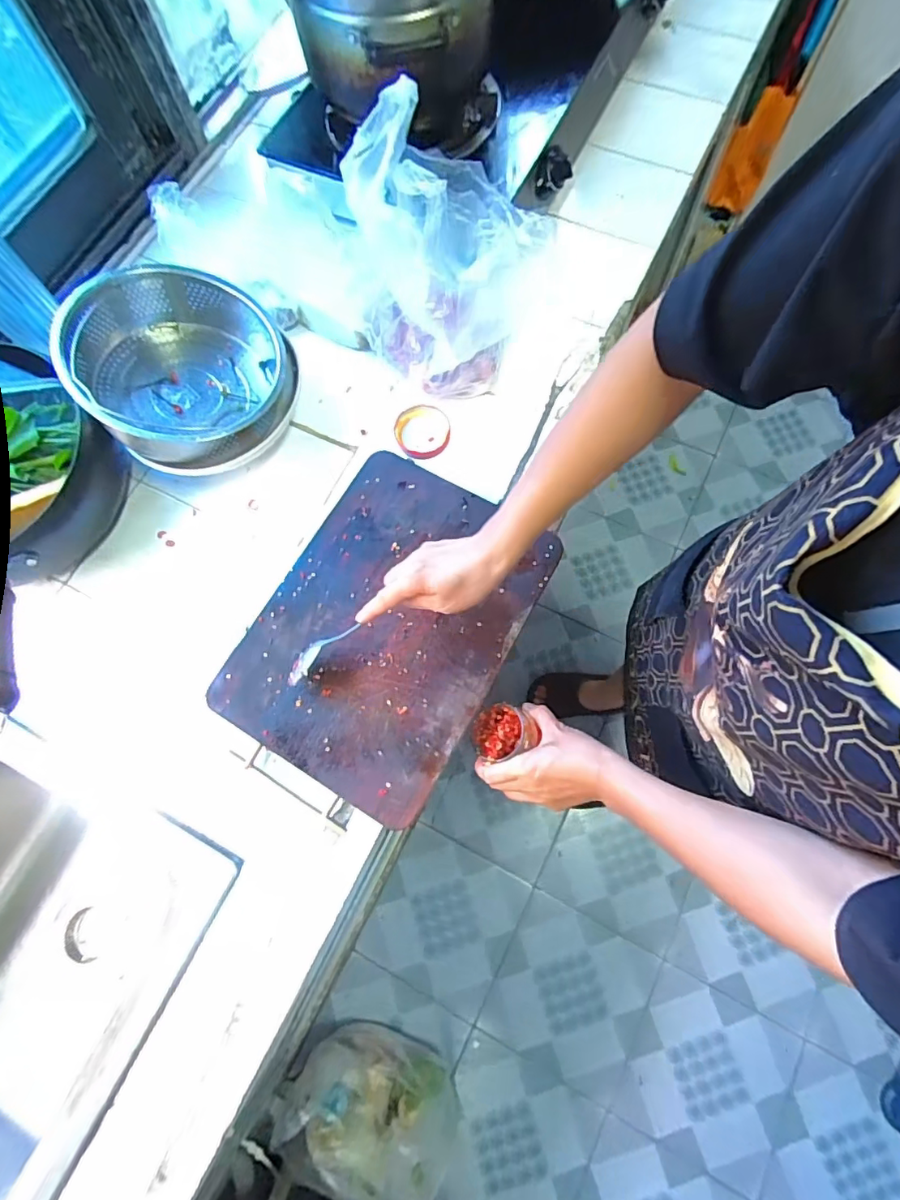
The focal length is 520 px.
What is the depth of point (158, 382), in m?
0.513
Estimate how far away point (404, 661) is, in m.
0.548
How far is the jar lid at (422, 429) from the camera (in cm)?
63.5
